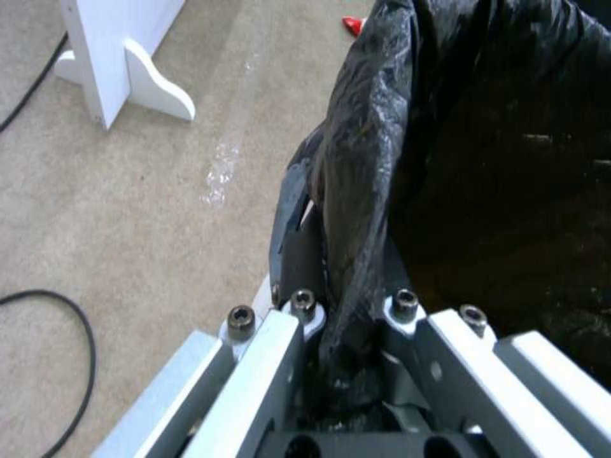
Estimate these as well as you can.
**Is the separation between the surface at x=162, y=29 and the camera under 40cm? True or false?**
false

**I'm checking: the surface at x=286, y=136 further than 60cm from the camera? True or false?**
true

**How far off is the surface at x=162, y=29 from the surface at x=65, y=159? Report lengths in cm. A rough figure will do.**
Close to 36cm.

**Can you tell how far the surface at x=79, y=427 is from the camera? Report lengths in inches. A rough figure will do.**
Approximately 17in.

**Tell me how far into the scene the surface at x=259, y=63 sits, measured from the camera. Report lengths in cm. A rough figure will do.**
About 90cm from the camera.

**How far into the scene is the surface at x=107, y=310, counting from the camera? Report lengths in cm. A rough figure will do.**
I'd estimate 50cm.

